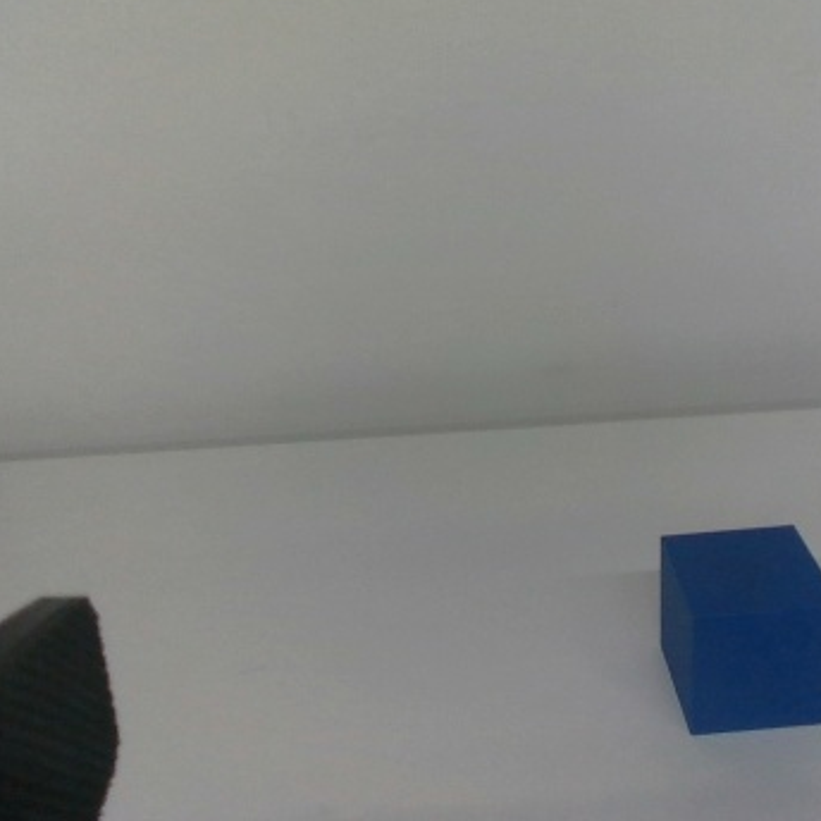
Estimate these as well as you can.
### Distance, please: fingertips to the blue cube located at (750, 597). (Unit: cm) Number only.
25.8

